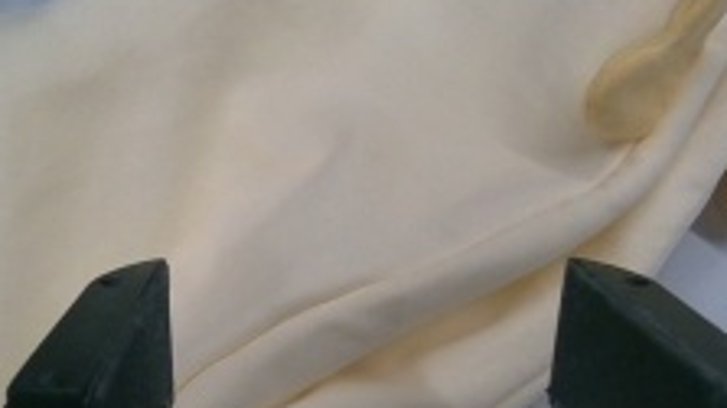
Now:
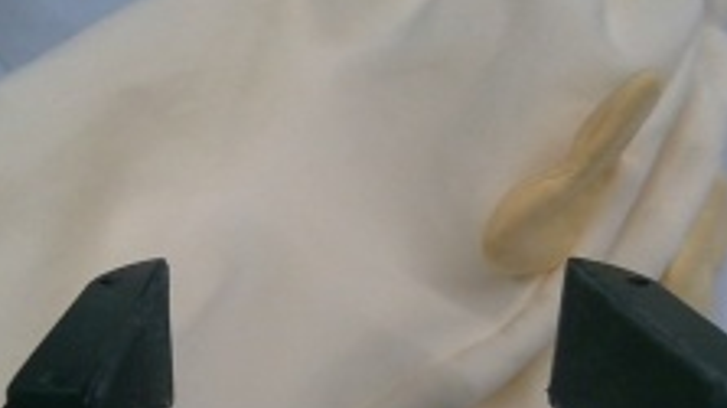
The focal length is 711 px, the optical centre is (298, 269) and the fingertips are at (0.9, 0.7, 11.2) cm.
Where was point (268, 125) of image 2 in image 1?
[366, 23]
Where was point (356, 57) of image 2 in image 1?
out of view
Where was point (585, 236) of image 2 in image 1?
[669, 113]
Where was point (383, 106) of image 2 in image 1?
[477, 3]
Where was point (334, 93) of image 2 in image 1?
out of view
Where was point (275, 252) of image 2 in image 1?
[378, 128]
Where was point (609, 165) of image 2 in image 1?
[696, 45]
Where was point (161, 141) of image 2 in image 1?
[270, 31]
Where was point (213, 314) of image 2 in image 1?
[326, 175]
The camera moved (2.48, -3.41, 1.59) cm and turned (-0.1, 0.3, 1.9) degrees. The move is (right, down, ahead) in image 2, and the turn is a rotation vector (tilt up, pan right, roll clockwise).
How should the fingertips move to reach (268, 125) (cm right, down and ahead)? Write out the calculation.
Same point in image 1: (366, 23)
Lens distortion: small
Without the rotation = (366, 23) rotated by (0.1, -0.3, -1.9) degrees = (354, 20)
Disparity in y = 20 - 125 = -105 px
Pixels from centre = 20 - 269 = -249 px
Depth = (focal length * move down - pixels from centre * move ahead) / disparity = (711 * (-3.41) - (-249) * 1.59) / (-105) = (-2424.51 - (-395.91)) / (-105) = -2028.6 / (-105) = 19.3 cm
Right of the camera = (x - centre x) * depth / focal length = (268 - 298) * 19.3 / 711 = -0.8 cm
Down from the camera = (y - centre y) * depth / focal length = (125 - 269) * 19.3 / 711 = -3.9 cm
From the fingertips = (right, down, depth) - fingertips = (-0.8, -3.9, 19.3) - (0.9, 0.7, 11.2) = (-1.7, -4.6, 8.1) cm
If I closed now, would that point be between the fingertips? no
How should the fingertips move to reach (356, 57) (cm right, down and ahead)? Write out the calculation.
Same point in image 1: out of view, so can't triangulate
Estimated depth: about 19.3 cm
Right of the camera = (x - centre x) * depth / focal length = (356 - 298) * 19.3 / 711 = 1.6 cm
Down from the camera = (y - centre y) * depth / focal length = (57 - 269) * 19.3 / 711 = -5.8 cm
From the fingertips = (right, down, depth) - fingertips = (1.6, -5.8, 19.3) - (0.9, 0.7, 11.2) = (0.7, -6.5, 8.1) cm
If I closed now, would that point be between the fingertips? no
